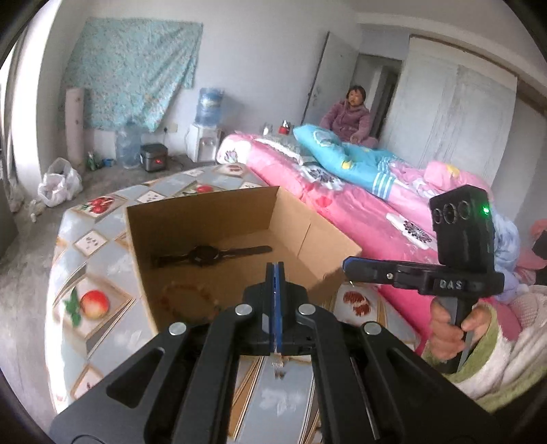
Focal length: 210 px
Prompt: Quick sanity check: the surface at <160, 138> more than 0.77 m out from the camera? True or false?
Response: true

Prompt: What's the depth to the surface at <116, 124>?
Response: 1.38 m

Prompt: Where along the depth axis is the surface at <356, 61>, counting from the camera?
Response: 2.35 m

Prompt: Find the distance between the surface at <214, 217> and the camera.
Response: 0.36 m

